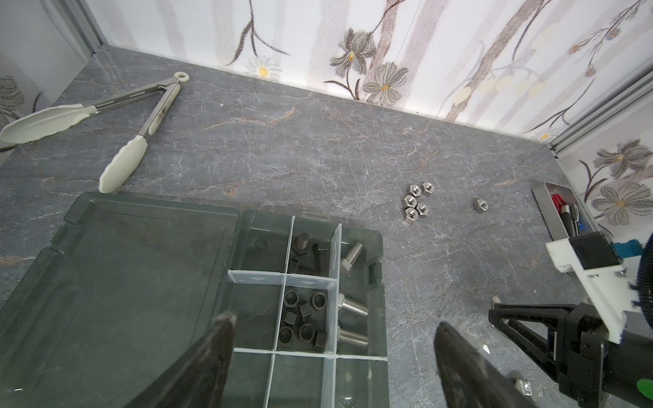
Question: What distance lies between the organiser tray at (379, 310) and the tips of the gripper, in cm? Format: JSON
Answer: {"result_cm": 22.4}

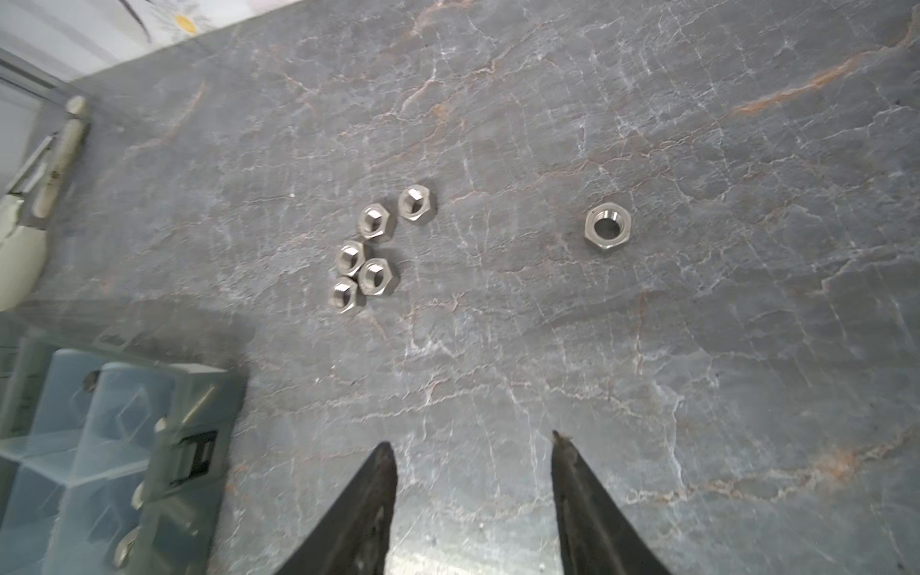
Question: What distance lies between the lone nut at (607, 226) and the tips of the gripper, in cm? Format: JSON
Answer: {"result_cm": 14.3}

